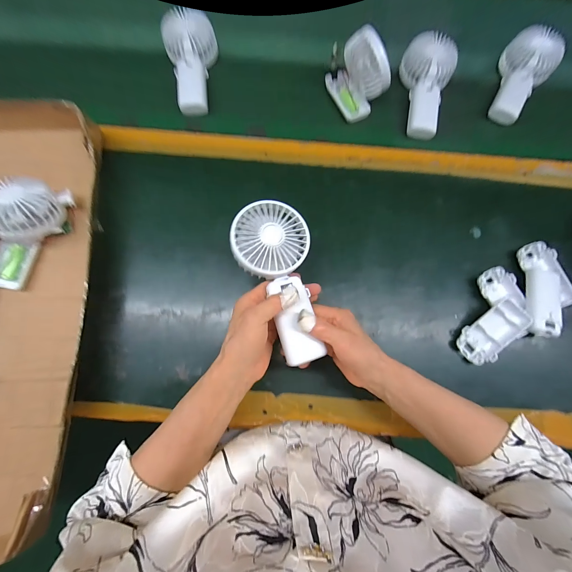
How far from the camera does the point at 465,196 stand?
434 millimetres

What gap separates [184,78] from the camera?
1.486ft

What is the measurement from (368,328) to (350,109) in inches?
14.60

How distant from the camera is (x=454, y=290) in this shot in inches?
15.88

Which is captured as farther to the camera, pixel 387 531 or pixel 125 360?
pixel 125 360

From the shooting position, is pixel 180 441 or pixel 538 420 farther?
pixel 538 420

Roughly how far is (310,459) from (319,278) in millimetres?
222

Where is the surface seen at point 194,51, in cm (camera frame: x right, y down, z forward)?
(-15.5, -39.8, 46.1)

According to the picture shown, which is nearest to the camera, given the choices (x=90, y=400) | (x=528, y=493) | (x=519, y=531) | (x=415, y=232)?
(x=519, y=531)

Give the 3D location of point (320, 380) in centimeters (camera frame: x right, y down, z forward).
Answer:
(4.5, 12.5, 35.6)

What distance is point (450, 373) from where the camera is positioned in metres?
0.376

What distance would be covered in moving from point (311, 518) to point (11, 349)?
1.399 ft

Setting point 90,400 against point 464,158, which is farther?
point 464,158

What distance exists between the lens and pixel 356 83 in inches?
18.25

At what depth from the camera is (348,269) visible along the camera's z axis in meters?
0.397

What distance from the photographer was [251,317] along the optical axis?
25.6cm

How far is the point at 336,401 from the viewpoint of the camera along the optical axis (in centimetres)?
35.8

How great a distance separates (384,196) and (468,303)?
203mm

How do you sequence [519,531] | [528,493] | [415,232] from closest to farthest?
[519,531]
[528,493]
[415,232]

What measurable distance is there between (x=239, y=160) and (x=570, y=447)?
2.015 feet

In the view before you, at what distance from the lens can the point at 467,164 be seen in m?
0.457

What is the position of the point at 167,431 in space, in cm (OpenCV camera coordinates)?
(-11.6, 14.3, 26.5)

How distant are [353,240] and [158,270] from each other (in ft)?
0.955
